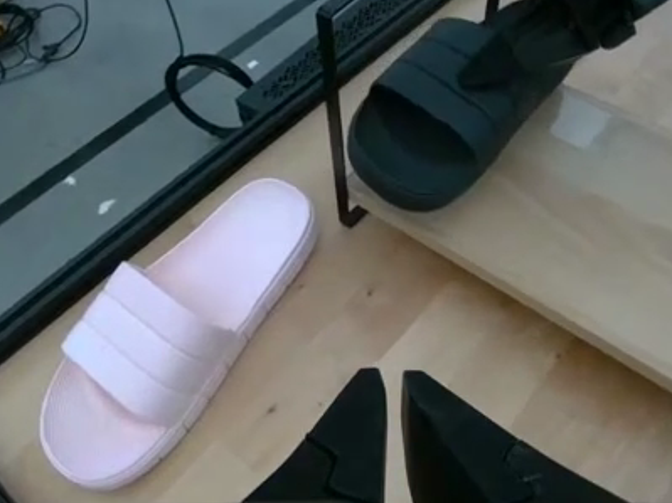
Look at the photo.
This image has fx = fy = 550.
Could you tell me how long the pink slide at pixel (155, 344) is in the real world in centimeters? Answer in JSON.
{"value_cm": 24.7}
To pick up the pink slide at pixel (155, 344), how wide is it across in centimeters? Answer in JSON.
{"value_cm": 9.5}
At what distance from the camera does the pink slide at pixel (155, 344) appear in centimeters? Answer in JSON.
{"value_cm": 33.1}
